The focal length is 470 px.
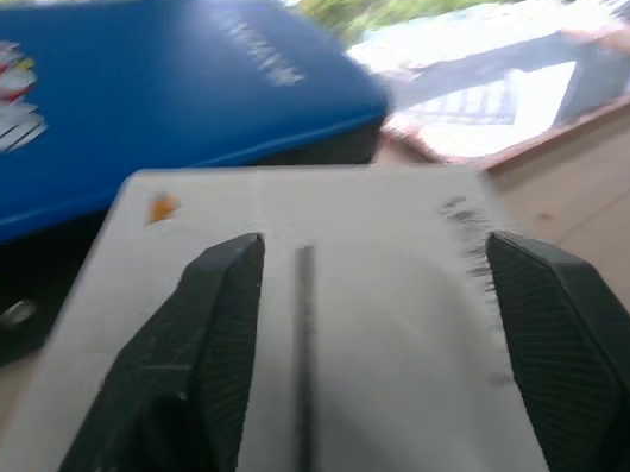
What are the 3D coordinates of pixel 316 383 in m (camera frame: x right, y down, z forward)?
(0.000, 0.032, 0.103)

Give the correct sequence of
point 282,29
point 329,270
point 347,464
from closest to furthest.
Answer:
1. point 347,464
2. point 329,270
3. point 282,29

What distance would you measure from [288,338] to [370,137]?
0.571 ft

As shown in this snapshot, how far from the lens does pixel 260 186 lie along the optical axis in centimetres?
14.8

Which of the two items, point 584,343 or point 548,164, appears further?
point 548,164

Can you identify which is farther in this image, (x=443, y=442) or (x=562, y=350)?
(x=443, y=442)

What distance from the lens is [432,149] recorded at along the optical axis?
38.9cm

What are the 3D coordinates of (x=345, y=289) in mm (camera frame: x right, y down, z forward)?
(8, 14, 120)

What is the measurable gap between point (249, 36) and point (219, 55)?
0.100 feet

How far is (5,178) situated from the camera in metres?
0.171

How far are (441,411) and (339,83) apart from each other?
204 millimetres

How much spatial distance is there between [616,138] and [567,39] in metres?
0.232

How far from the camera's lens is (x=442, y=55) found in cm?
53.0

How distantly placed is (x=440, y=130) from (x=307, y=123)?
20.7 cm

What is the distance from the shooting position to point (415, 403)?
10.0 cm

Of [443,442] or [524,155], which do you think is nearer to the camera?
[443,442]

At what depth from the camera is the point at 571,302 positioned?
68 millimetres

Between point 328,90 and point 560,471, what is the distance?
0.220 m

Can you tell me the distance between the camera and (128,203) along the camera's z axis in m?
0.156

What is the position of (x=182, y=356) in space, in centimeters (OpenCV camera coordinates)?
(-1.7, 1.6, 6.3)

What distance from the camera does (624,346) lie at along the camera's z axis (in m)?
0.061

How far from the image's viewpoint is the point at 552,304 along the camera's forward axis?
0.237 ft

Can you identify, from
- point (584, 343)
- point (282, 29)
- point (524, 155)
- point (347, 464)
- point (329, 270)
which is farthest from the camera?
point (524, 155)
